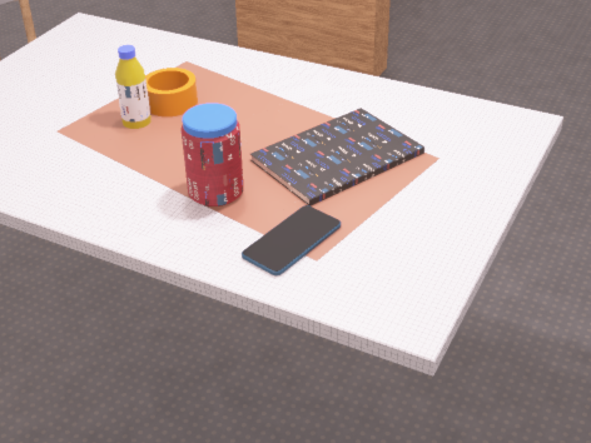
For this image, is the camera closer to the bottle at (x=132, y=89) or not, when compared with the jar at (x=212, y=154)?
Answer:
No
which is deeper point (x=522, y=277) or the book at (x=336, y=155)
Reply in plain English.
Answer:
Of point (x=522, y=277) and the book at (x=336, y=155), the one with the larger depth is point (x=522, y=277).
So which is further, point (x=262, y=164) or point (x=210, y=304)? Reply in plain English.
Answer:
Depth comparison of point (x=262, y=164) and point (x=210, y=304): the farther is point (x=210, y=304).
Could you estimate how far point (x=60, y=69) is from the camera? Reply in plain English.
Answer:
The scene depth at point (x=60, y=69) is 5.8 ft.
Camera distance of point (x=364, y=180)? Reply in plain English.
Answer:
Relative to the camera, point (x=364, y=180) sits at a depth of 4.7 ft.
